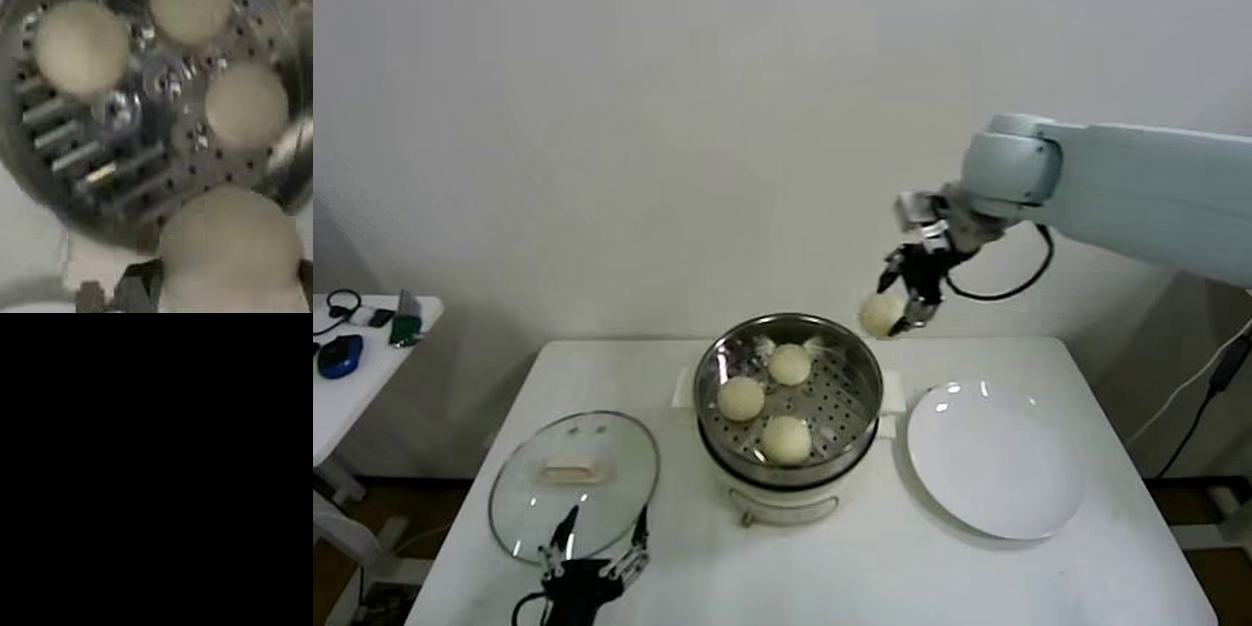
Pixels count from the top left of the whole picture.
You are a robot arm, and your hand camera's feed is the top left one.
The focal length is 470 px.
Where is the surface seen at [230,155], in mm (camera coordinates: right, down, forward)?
(68, -1, 422)

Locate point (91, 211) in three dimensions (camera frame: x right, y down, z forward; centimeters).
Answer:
(-5.1, 4.4, 38.2)

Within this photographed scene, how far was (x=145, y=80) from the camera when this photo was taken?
1.365 ft

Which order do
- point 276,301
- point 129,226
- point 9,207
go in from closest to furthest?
point 276,301 < point 129,226 < point 9,207

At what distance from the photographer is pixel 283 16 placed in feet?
1.406

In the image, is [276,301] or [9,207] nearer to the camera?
[276,301]

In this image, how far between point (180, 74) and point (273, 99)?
89mm

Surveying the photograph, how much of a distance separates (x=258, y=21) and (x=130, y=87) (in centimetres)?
14.3

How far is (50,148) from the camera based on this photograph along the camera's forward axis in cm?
39.7

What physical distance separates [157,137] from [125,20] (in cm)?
10.8

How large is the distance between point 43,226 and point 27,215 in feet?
0.068

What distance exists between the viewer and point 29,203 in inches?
20.65

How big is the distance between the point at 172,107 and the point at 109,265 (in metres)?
0.152

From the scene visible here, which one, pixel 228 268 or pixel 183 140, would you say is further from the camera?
pixel 183 140

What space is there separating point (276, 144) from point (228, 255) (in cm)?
20.6

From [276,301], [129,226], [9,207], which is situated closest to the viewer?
[276,301]

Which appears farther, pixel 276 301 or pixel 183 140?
pixel 183 140

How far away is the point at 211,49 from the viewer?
16.90 inches

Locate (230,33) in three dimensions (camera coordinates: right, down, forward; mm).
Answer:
(70, -116, 436)

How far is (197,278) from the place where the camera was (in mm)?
229

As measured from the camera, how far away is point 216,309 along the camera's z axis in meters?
0.225

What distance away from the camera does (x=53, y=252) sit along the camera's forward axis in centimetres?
52.0

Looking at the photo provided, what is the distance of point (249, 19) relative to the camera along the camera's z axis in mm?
442
